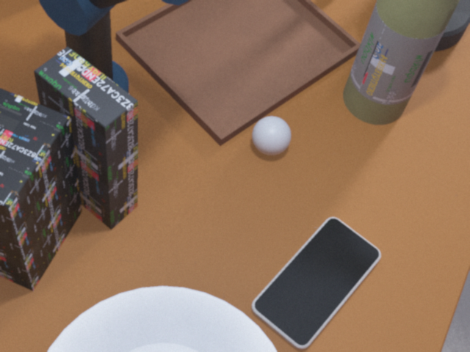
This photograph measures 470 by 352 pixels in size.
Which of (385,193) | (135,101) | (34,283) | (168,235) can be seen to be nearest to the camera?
(135,101)

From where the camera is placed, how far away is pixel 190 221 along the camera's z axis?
79.7 centimetres

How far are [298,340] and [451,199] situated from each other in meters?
0.251

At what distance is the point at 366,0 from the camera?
995 millimetres

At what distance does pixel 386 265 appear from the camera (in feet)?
2.608

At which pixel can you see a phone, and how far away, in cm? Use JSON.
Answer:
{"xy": [316, 283], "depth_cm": 76.6}

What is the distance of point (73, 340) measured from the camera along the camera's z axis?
2.288 feet

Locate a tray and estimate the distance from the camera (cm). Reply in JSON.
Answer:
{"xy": [236, 56], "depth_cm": 91.7}

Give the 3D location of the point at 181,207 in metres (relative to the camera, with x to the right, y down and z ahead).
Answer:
(-0.057, 0.033, 0.804)

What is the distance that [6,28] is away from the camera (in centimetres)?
90.4

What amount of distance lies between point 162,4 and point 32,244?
39.7 centimetres

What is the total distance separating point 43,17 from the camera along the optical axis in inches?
36.21

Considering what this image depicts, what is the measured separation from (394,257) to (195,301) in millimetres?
220

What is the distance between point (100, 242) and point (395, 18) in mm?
371

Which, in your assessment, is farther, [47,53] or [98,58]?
[47,53]

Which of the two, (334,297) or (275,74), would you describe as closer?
(334,297)

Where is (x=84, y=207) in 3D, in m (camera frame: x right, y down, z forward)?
(-0.157, 0.033, 0.791)

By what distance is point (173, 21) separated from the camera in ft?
3.067

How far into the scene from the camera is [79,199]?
76.2 centimetres
